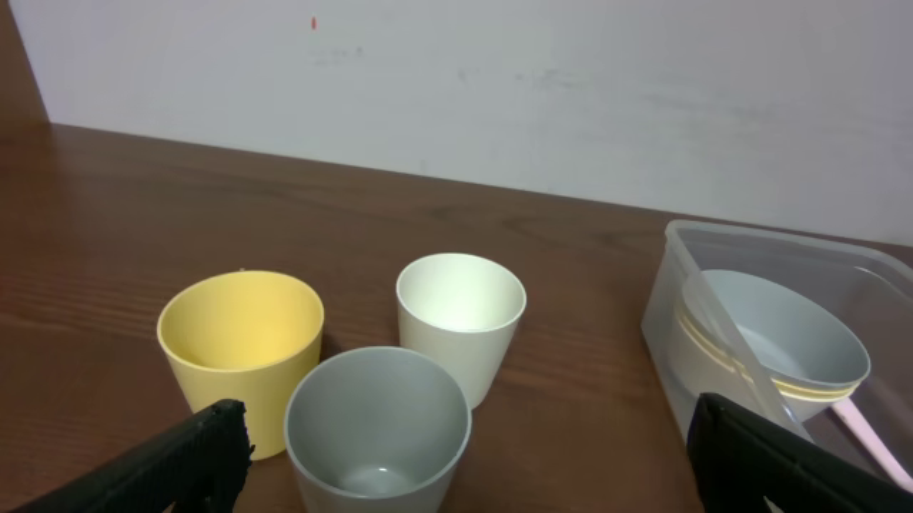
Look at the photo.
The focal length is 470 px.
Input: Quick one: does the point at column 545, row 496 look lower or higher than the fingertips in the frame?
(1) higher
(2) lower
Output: 2
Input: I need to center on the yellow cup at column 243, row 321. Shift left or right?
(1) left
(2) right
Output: 1
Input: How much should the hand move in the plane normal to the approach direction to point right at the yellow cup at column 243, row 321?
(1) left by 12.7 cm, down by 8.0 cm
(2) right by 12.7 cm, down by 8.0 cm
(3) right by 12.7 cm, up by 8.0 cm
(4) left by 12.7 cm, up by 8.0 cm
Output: 1
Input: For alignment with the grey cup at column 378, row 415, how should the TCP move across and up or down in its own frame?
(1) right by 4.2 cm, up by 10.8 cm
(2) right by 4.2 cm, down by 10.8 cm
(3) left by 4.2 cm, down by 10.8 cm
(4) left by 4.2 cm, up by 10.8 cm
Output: 3
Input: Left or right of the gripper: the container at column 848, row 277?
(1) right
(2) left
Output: 1
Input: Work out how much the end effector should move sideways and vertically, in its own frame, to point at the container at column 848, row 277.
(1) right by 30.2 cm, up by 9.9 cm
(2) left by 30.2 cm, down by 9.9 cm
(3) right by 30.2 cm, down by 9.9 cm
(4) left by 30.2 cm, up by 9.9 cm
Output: 3
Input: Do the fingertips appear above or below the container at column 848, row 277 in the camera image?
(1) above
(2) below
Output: 2
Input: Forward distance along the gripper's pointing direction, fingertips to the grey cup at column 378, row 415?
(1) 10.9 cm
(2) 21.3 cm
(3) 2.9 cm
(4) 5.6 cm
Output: 1
